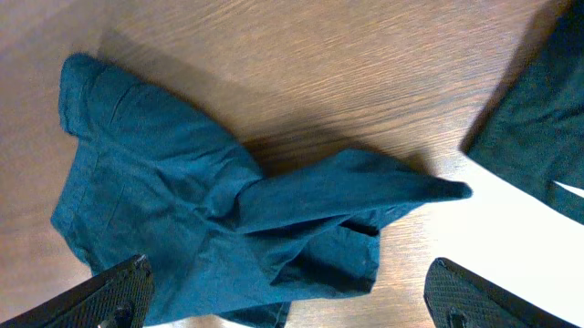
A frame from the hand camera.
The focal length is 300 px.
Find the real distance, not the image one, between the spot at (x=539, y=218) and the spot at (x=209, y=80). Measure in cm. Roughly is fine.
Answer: 38 cm.
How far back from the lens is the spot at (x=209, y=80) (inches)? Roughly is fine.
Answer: 14 in.
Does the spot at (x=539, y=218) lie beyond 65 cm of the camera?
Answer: No.
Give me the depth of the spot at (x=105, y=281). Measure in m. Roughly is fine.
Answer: 0.07 m.
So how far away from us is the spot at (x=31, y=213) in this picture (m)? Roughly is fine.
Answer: 0.50 m.
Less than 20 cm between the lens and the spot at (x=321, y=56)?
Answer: No.
